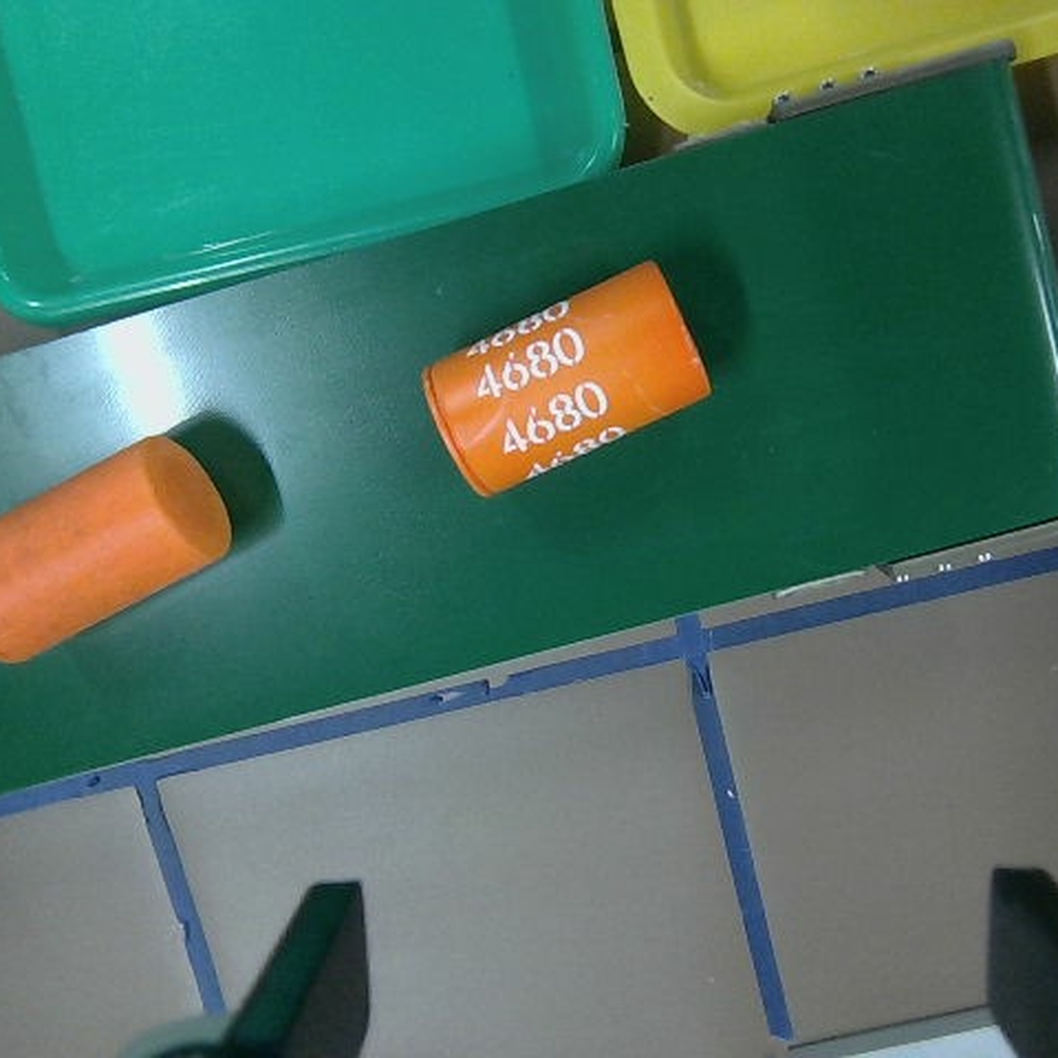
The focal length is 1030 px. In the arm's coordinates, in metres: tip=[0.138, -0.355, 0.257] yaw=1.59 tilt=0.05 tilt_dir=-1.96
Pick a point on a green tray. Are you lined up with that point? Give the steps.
Green tray: at (851, 252)
Going straight down, the gripper lands at: (653, 607)
Error right in the picture ≈ 0.066 m
Error up in the picture ≈ 0.130 m
Picture right, in the arm's axes = (cos(yaw), sin(yaw)) = (cos(1.59), sin(1.59)) = (-0.019, 1.000)
Picture up, in the arm's axes = (-sin(yaw), cos(yaw)) = (-1.000, -0.019)
Move = error right × picture right + error up × picture up = 0.066 × (-0.019, 1.000) + 0.130 × (-1.000, -0.019) = (-0.131, 0.064) m
Goal = tip + move = (0.138, -0.355) + (-0.131, 0.064) = (0.007, -0.291) m
Distance to move = √((-0.131)² + 0.064²) = 0.146 m
Lined up (within 0.02 m)? 0.146 ≥ 0.02, so no
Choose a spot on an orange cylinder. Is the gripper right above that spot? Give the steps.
Orange cylinder: at (598, 364)
Going straight down, the gripper lands at: (653, 607)
Error right in the picture ≈ -0.016 m
Error up in the picture ≈ 0.093 m
Picture right, in the arm's axes = (cos(yaw), sin(yaw)) = (cos(1.59), sin(1.59)) = (-0.019, 1.000)
Picture up, in the arm's axes = (-sin(yaw), cos(yaw)) = (-1.000, -0.019)
Move = error right × picture right + error up × picture up = -0.016 × (-0.019, 1.000) + 0.093 × (-1.000, -0.019) = (-0.093, -0.018) m
Goal = tip + move = (0.138, -0.355) + (-0.093, -0.018) = (0.045, -0.373) m
Distance to move = √((-0.093)² + (-0.018)²) = 0.095 m
Lined up (within 0.02 m)? 0.095 ≥ 0.02, so no
